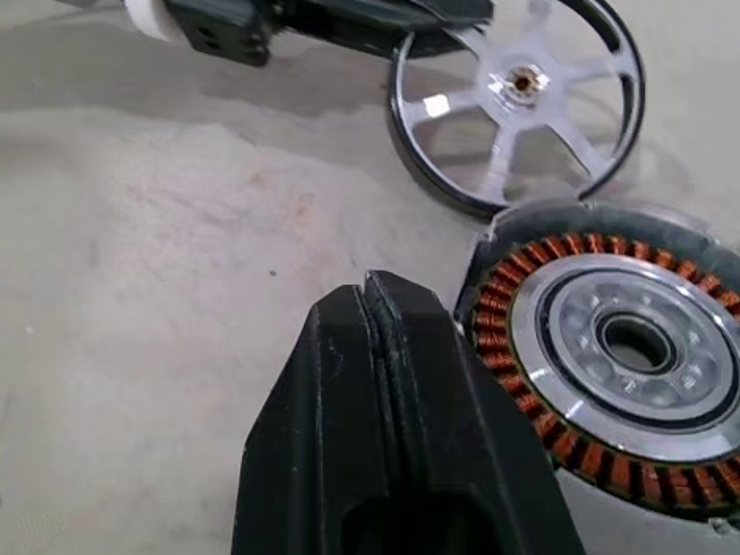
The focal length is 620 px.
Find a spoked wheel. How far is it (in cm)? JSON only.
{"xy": [522, 81], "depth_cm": 20.7}
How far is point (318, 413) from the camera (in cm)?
6.4
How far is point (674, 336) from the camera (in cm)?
14.7
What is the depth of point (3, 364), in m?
0.173
